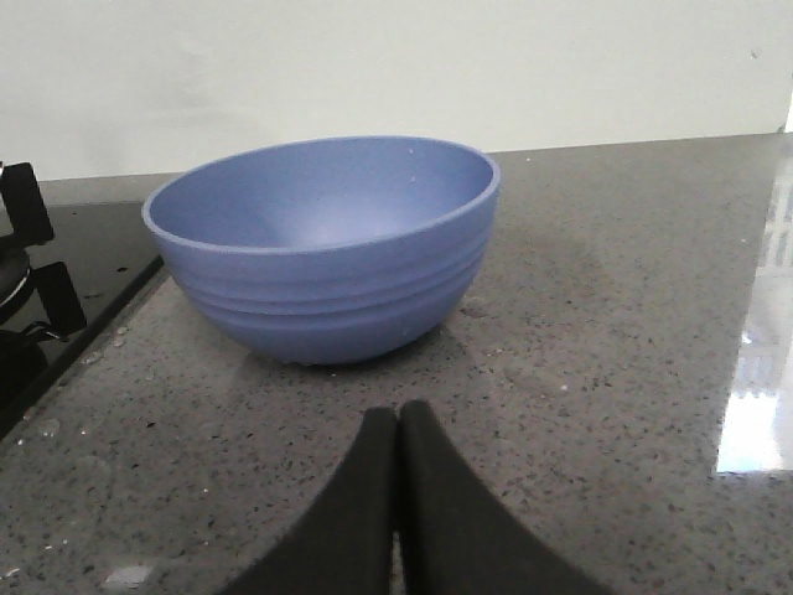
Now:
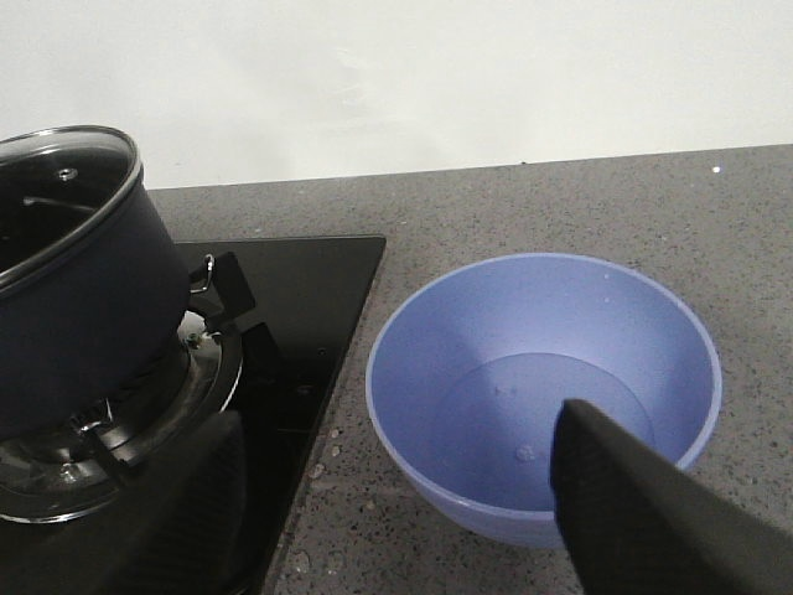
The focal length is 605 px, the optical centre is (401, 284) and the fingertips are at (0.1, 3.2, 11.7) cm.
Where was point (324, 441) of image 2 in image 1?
[107, 338]
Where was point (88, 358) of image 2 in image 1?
out of view
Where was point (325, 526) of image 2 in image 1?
[89, 396]
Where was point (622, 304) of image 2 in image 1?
[429, 180]
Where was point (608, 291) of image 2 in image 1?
[414, 169]
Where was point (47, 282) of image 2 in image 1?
out of view
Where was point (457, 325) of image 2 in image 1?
[260, 206]
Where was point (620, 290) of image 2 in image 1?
[426, 166]
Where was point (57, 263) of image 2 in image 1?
out of view
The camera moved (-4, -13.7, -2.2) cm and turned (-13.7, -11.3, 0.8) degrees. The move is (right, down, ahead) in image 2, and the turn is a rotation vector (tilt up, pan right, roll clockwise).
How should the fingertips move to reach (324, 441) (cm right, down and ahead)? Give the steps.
Match in image 1: (107, 338)
Lens distortion: small
With the camera's turn undone = (107, 338) rotated by (13.7, 11.3, -0.8) degrees = (242, 196)
Parallax in y = 196 - 441 = -245 px
Pixels from centre = 196 - 284 = -88 px
Depth = (focal length * move down - pixels from centre * move ahead) / parallax = (605 * (-13.7) - (-88) * (-2.2)) / (-245) = (-8288.5 - 193.6) / (-245) = -8482.1 / (-245) = 34.6 cm
Right of the camera = (x - centre x) * depth / focal length = (324 - 401) * 34.6 / 605 = -4.4 cm
Down from the camera = (y - centre y) * depth / focal length = (441 - 284) * 34.6 / 605 = 9.0 cm
Offset = (right, down, depth) - fingertips = (-4.4, 9.0, 34.6) - (0.1, 3.2, 11.7) = (-4.5, 5.8, 22.9) cm
Between the fingers? no
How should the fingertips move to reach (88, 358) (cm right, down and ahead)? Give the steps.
Match in image 1: out of view, so can't triangulate
Depth ~ 29.4 cm
Right of the camera ~ -15.0 cm
Down from the camera ~ 3.6 cm
Offset = (right, down, depth) - fingertips = (-15.0, 3.6, 29.4) - (0.1, 3.2, 11.7) = (-15.1, 0.4, 17.7) cm
Between the fingers? no
